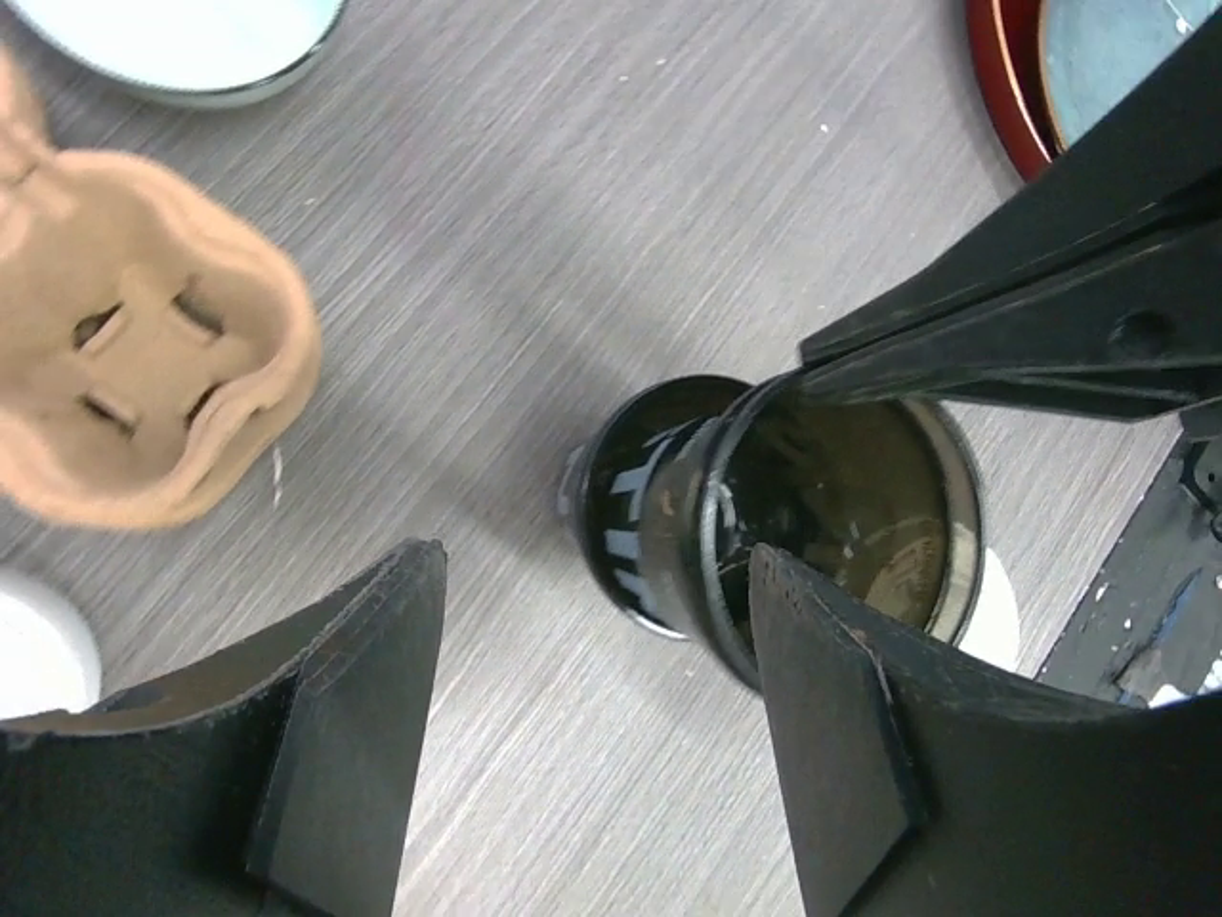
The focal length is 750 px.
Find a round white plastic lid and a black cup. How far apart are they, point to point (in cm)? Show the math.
Round white plastic lid: pixel (48, 650), depth: about 26.1 cm
Black cup: pixel (860, 488), depth: about 22.1 cm
Gap across the image: about 27.8 cm
Depth gap = 26.1 - 22.1 = 4.0 cm
Total distance = sqrt(gap across the image^2 + depth gap^2) = sqrt(27.8^2 + 4.0^2) = 28.1 cm
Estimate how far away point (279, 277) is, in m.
0.238
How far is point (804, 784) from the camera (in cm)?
10.9
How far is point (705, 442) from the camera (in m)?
0.187
